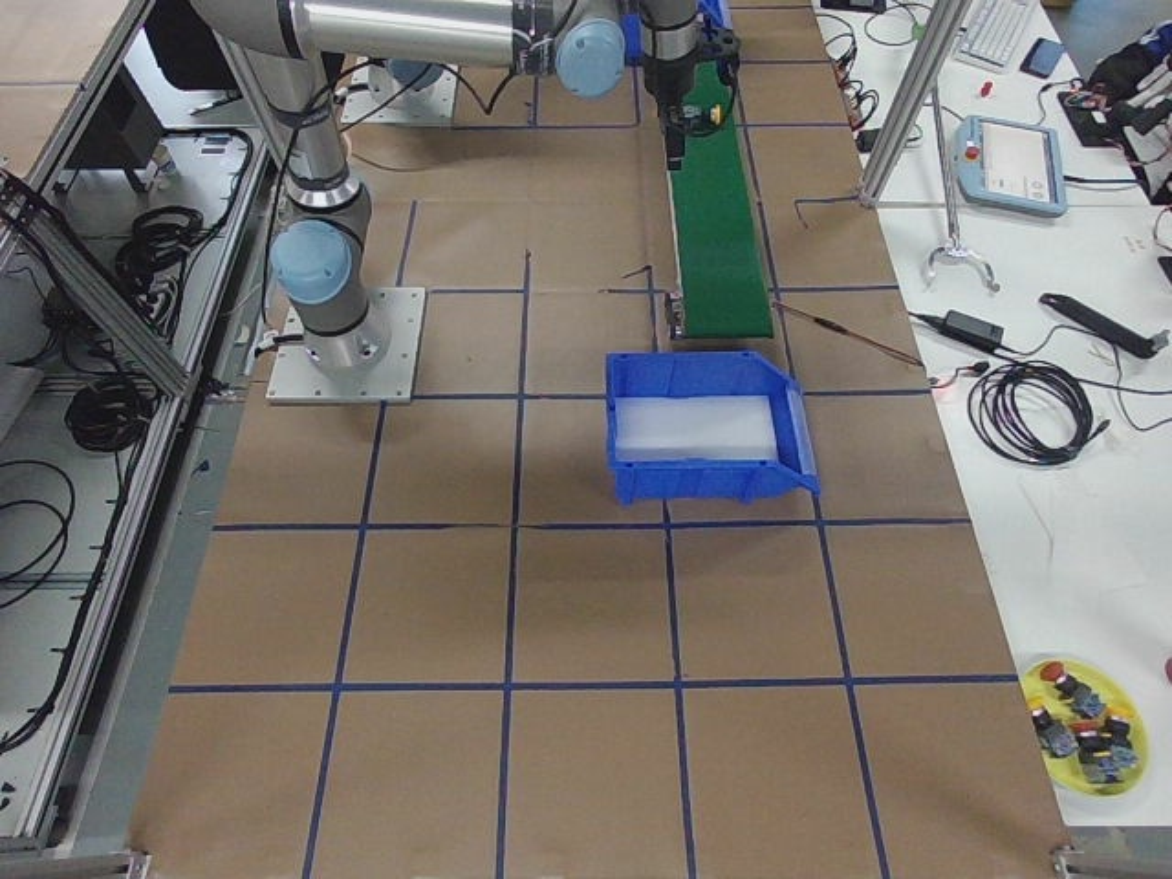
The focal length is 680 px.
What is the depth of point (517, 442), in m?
1.136
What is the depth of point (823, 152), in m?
1.489
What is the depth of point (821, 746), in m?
0.903
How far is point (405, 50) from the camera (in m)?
0.739
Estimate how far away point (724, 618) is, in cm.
98.9
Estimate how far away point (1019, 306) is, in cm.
136.1
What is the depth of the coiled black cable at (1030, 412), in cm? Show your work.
Physical size ≈ 21.1 cm
Edges: (969, 412), (1092, 412)
Size in the image = 1092 − 969 = 123 px
Depth = focal length × physical size ÷ size in the image = 680 × 21.1 ÷ 123 = 116.7 cm
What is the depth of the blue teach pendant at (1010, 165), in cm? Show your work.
Physical size ≈ 24.0 cm
Edges: (955, 158), (1064, 172)
Size in the image = √((1064 − 955)² + (172 − 158)²) = 110 px
Depth = focal length × physical size ÷ size in the image = 680 × 24.0 ÷ 110 = 148.4 cm
